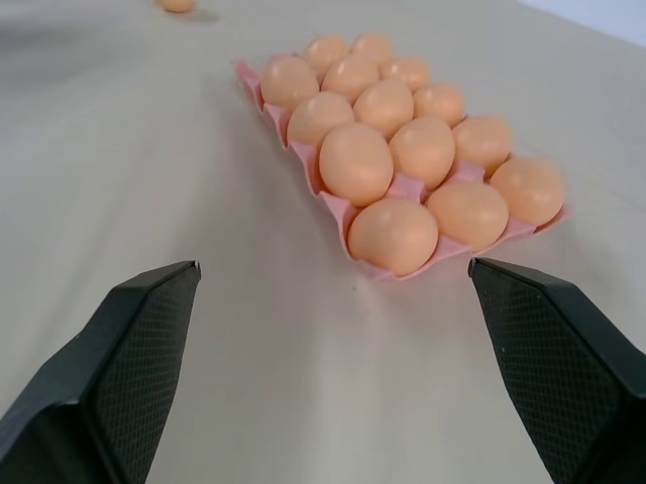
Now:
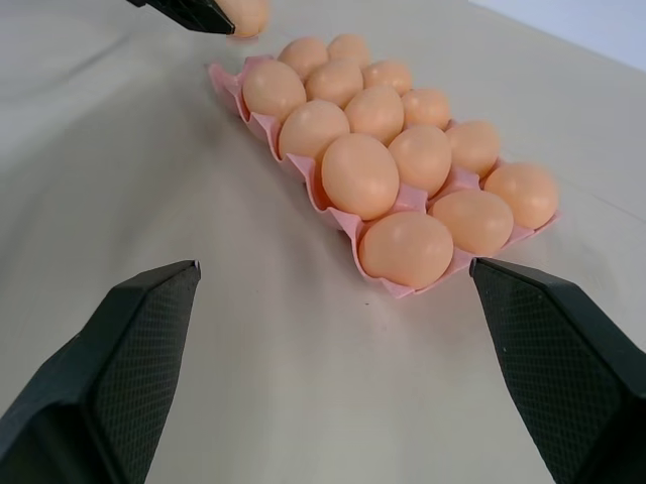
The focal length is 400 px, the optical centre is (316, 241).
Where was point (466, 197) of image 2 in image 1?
[463, 188]
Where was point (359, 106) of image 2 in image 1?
[368, 99]
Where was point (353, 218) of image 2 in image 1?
[343, 202]
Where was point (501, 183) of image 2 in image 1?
[505, 176]
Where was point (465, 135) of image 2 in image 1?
[474, 129]
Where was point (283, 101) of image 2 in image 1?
[294, 93]
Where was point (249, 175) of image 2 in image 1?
[261, 163]
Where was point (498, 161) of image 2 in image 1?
[509, 156]
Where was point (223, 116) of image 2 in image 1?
[245, 108]
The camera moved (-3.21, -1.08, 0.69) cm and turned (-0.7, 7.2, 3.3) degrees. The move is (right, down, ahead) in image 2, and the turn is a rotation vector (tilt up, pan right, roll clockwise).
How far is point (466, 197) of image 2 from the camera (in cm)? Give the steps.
In image 1: (463, 188)
Lens distortion: small
Corrected for the turn = (463, 188) rotated by (0.7, -7.2, -3.3) degrees = (405, 178)
Disparity in x = 405 − 466 = -61 px
Pixels from centre = 405 − 316 = 89 px
Depth = (focal length × move right − pixels from centre × move ahead) ÷ disparity = (400 × (-3.21) − 89 × 0.69) ÷ (-61) = (-1284 − 61.41) ÷ (-61) = -1345.41 ÷ (-61) = 22.1 cm
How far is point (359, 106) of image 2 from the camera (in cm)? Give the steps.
In image 1: (368, 99)
Lens distortion: small
Corrected for the turn = (368, 99) rotated by (0.7, -7.2, -3.3) degrees = (309, 93)
Disparity in x = 309 − 359 = -50 px
Pixels from centre = 309 − 316 = -7 px
Depth = (focal length × move right − pixels from centre × move ahead) ÷ disparity = (400 × (-3.21) − (-7) × 0.69) ÷ (-50) = (-1284 − (-4.83)) ÷ (-50) = -1279.17 ÷ (-50) = 25.6 cm
